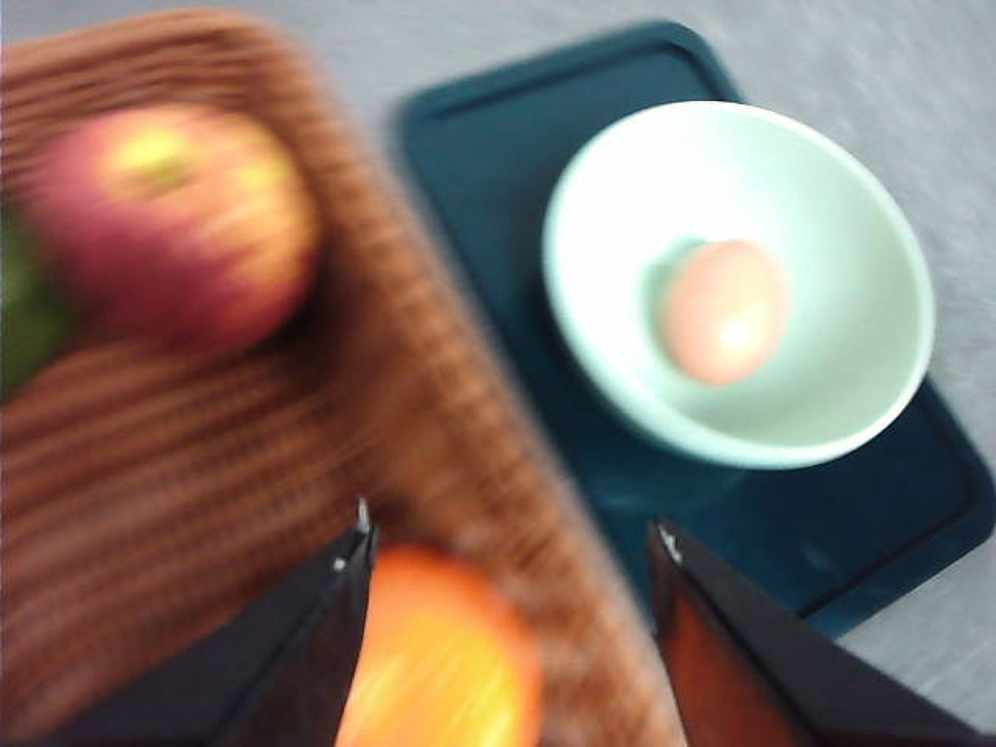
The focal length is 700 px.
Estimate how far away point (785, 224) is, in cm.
29.7
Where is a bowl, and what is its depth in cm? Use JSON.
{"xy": [679, 178], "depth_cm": 28.9}
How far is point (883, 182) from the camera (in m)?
0.35
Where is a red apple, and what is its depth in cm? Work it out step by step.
Pixel: (171, 210)
Edge pixels: (143, 331), (205, 108)
Apparent size = √((205 − 143)² + (331 − 108)²) = 231 px
Physical size ≈ 6.9 cm
Distance from the camera = focal length × physical size / apparent size = 700 × 6.9 / 231 = 20.9 cm
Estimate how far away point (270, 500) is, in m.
0.24
